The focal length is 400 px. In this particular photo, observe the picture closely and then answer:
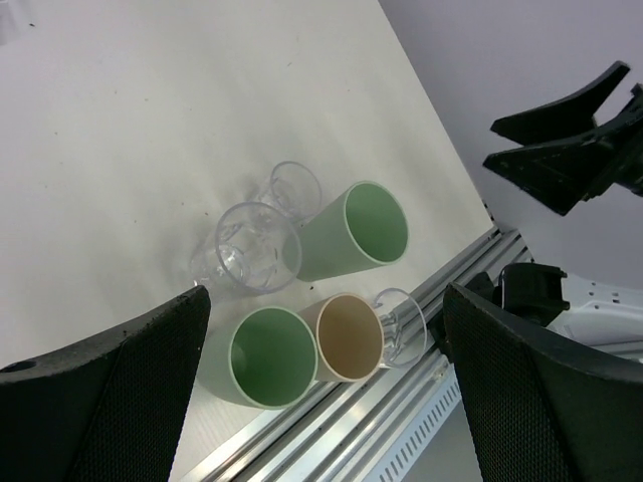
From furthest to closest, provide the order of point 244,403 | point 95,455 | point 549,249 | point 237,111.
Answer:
point 549,249
point 237,111
point 244,403
point 95,455

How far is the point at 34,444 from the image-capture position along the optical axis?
0.07 meters

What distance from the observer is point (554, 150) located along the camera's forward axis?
0.31 metres

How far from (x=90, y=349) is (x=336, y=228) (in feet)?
0.94

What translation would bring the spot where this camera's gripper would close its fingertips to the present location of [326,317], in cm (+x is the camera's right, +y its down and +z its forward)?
(0.1, 5.6, 24.0)

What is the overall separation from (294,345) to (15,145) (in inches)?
11.48

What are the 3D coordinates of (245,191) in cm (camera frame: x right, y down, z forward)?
(-9.4, -5.9, 45.5)

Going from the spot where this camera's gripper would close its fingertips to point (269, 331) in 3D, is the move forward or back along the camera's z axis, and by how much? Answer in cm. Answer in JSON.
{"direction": "forward", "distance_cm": 19.4}

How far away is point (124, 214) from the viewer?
36.6 cm

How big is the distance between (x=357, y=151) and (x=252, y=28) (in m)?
0.23

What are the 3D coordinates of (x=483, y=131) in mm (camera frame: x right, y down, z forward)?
(326, -232, 814)

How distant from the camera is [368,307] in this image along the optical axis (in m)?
0.37

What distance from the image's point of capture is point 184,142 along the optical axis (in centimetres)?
42.7

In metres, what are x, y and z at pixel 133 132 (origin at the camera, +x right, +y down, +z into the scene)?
(-0.196, -0.112, 0.396)

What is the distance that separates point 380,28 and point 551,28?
0.30 meters

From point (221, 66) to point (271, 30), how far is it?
12.6cm

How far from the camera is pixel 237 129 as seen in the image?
47.6 centimetres

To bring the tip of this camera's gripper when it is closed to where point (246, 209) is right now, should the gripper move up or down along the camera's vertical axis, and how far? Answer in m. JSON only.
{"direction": "up", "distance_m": 0.048}

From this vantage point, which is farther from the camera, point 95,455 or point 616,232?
point 616,232

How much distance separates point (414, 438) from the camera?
492mm

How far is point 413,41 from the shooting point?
84.7 centimetres

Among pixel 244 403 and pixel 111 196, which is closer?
pixel 244 403

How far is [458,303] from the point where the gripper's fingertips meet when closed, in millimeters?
49

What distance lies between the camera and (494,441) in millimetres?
100

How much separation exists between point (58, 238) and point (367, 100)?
0.50 meters

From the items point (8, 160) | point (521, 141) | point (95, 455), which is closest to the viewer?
point (95, 455)
